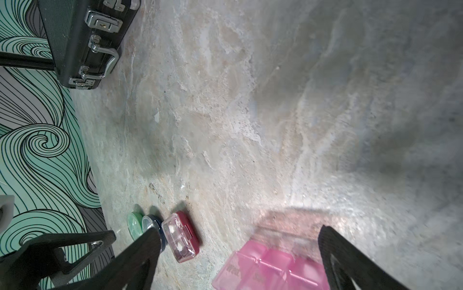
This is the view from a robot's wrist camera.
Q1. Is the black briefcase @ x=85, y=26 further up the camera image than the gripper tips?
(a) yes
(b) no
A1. a

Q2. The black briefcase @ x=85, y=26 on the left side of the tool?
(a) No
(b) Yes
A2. b

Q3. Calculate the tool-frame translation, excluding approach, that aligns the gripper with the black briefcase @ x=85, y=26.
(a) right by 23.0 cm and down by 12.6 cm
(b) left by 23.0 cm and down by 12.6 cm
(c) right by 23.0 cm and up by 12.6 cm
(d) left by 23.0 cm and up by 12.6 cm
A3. d

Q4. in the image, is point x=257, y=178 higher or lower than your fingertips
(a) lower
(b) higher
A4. b

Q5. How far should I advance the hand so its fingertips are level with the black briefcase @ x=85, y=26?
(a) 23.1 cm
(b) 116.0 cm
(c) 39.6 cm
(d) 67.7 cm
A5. a

